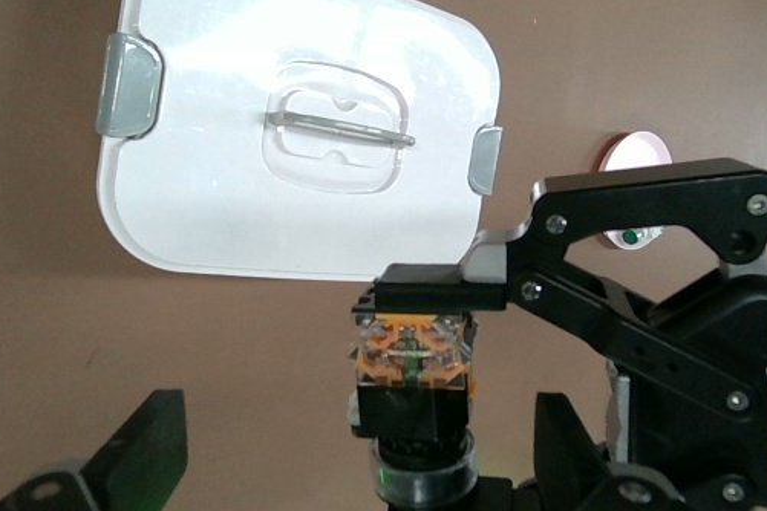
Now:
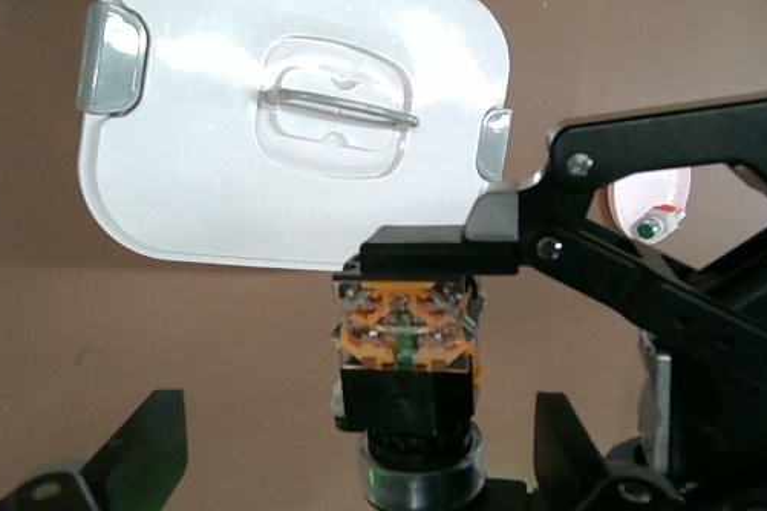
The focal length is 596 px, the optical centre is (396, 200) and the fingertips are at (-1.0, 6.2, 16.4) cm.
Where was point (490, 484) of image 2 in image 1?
[482, 481]
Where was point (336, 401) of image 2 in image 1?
[351, 411]
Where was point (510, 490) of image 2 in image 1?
[498, 486]
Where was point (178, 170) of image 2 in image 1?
[190, 188]
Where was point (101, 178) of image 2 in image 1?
[119, 196]
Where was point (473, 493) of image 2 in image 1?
[467, 489]
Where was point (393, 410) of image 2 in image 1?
[401, 420]
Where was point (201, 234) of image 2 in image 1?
[211, 248]
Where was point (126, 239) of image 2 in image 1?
[141, 253]
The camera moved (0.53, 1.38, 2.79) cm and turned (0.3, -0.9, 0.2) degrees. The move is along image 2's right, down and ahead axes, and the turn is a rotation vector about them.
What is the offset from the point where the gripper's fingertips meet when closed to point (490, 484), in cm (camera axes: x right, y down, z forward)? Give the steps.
Same point in image 1: (482, 481)
Lens distortion: small
Without the rotation = (482, 481) rotated by (-0.3, 0.9, -0.2) degrees = (493, 485)
Shift in x = 493 − 490 = 3 px, too small to triangulate
Estimated depth ≈ 15.3 cm
Right of the camera = (x − centre x) × depth ÷ focal length = (490 − 396) × 15.3 ÷ 596 = 2.4 cm
Down from the camera = (y − centre y) × depth ÷ focal length = (484 − 200) × 15.3 ÷ 596 = 7.3 cm
Offset = (right, down, depth) − fingertips = (2.4, 7.3, 15.3) − (-1.0, 6.2, 16.4) = (3.4, 1.1, -1.1) cm
Between the fingers? maybe
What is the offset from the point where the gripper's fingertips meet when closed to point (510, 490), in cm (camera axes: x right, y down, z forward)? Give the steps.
Same point in image 1: (498, 486)
Lens distortion: small
Without the rotation = (498, 486) rotated by (-0.3, 0.9, -0.2) degrees = (509, 490)
Shift in x = 509 − 510 = -1 px, too small to triangulate
Estimated depth ≈ 15.3 cm
Right of the camera = (x − centre x) × depth ÷ focal length = (510 − 396) × 15.3 ÷ 596 = 2.9 cm
Down from the camera = (y − centre y) × depth ÷ focal length = (490 − 200) × 15.3 ÷ 596 = 7.4 cm
Offset = (right, down, depth) − fingertips = (2.9, 7.4, 15.3) − (-1.0, 6.2, 16.4) = (3.9, 1.2, -1.1) cm
Between the fingers? maybe
